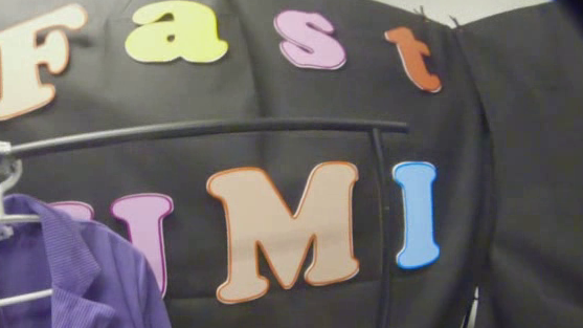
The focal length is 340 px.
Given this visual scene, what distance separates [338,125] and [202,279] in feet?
1.390

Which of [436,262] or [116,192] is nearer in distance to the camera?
[116,192]

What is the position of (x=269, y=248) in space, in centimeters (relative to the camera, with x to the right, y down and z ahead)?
(-4.1, 18.8, 64.8)

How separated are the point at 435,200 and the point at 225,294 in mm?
625

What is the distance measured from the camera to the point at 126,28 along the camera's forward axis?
70.3 cm

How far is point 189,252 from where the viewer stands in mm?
600

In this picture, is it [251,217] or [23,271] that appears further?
[251,217]

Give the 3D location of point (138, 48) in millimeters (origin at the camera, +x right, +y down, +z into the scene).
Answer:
(-318, -326, 696)

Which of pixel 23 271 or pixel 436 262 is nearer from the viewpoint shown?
pixel 23 271

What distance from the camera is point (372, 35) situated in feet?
3.210

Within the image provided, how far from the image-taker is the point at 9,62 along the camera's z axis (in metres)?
0.573

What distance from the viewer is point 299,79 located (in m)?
0.814

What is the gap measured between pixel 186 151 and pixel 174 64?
0.817 feet

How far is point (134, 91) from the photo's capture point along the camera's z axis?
2.157 feet

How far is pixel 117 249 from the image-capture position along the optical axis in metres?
0.339

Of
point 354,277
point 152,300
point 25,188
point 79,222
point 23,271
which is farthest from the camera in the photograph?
point 354,277

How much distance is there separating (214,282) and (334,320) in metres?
0.299

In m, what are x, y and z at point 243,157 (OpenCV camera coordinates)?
(-0.096, -0.014, 0.675)

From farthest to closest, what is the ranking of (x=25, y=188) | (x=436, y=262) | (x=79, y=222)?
(x=436, y=262), (x=25, y=188), (x=79, y=222)

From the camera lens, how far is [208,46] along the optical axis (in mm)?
754

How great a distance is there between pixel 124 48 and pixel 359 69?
59.9cm

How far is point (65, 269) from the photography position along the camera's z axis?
256mm

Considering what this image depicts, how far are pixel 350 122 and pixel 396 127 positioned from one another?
8.0 cm
